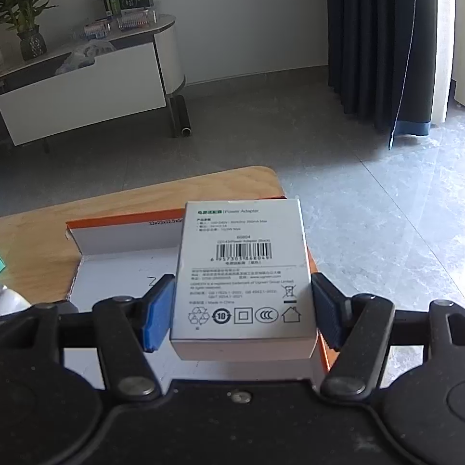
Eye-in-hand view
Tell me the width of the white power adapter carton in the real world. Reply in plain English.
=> To fit around the white power adapter carton, the fingers should spread 2.0in.
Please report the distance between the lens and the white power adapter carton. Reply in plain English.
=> The white power adapter carton has a depth from the camera of 5.2in.
